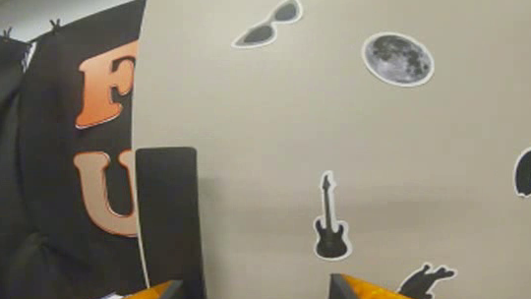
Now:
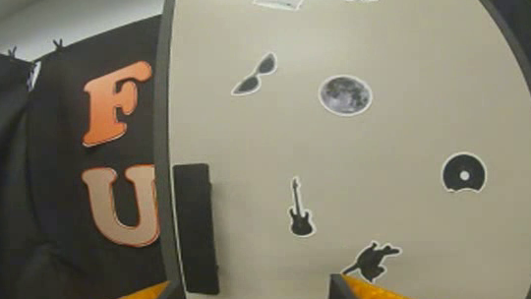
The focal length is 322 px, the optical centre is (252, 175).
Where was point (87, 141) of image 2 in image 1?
[79, 122]
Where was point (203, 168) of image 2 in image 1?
[190, 151]
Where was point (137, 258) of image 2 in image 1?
[130, 249]
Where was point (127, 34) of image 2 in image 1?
[126, 11]
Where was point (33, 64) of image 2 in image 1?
[29, 44]
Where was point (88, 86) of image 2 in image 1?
[84, 65]
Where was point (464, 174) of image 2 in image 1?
moved
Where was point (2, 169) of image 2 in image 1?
out of view
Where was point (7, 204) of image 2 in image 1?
out of view
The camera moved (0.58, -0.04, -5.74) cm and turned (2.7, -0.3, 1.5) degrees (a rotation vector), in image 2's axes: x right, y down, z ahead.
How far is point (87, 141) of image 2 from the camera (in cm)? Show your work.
Same point in image 1: (79, 122)
Lens distortion: too large to triangulate
Estimated depth: about 106.5 cm
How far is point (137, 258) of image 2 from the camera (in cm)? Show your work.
Same point in image 1: (130, 249)
Lens distortion: too large to triangulate
Estimated depth: about 96.6 cm
